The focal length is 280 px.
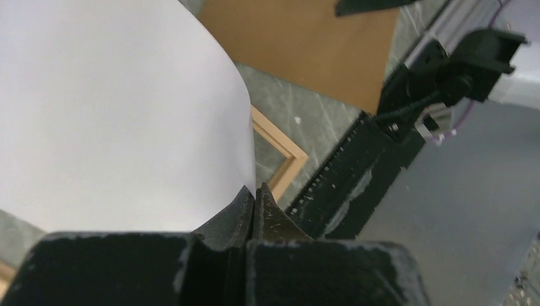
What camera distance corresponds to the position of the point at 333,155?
43.2 cm

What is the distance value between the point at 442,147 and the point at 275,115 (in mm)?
332

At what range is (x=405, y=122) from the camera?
1.520 feet

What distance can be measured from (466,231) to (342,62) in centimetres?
40.9

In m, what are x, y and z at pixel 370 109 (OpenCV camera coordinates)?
(0.165, -0.074, 0.448)

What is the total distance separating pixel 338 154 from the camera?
0.43 meters

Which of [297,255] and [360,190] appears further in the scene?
[360,190]

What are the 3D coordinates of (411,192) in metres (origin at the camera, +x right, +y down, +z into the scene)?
(0.248, 0.067, 0.479)

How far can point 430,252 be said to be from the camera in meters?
0.50

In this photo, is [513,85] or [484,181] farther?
[484,181]

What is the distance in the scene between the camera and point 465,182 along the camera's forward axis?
525mm

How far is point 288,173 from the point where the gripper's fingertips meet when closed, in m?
0.24

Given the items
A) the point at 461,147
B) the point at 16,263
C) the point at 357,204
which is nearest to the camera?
the point at 16,263

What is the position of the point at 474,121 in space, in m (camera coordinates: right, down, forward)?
(0.402, -0.065, 0.531)

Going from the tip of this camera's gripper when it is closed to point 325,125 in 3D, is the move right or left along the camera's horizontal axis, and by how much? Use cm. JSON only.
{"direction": "right", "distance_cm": 9.3}

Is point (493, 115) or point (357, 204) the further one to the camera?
point (493, 115)

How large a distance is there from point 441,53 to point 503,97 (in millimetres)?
183

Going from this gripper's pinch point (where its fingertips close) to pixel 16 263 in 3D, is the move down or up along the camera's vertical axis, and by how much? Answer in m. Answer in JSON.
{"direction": "down", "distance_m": 0.103}

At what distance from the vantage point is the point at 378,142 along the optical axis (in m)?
0.46

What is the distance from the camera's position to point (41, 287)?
3.0 cm

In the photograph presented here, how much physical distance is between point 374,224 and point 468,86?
24.3 centimetres

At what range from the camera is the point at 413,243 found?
482 mm

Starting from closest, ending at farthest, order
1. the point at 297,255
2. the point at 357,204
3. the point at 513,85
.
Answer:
the point at 297,255 → the point at 513,85 → the point at 357,204

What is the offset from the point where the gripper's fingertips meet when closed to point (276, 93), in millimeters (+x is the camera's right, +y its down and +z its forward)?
(16, -106, 250)

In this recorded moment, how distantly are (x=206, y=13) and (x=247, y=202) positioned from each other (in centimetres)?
33.8

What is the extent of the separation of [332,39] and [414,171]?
268 mm

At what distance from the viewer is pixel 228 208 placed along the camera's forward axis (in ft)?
0.34
